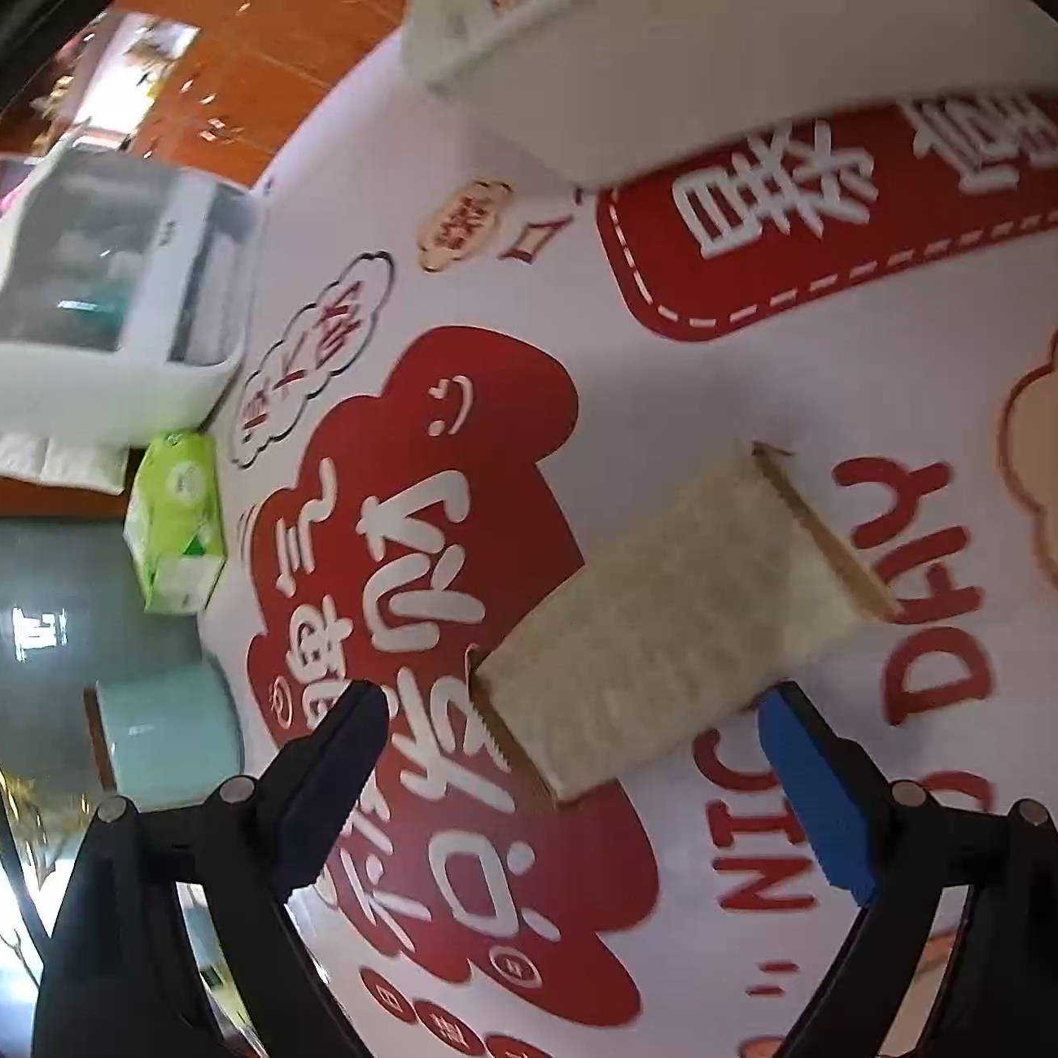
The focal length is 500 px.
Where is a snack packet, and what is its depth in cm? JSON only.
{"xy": [677, 619], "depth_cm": 12.0}
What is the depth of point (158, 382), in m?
0.255
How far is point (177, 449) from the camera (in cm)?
30.4
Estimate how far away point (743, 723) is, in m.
0.121
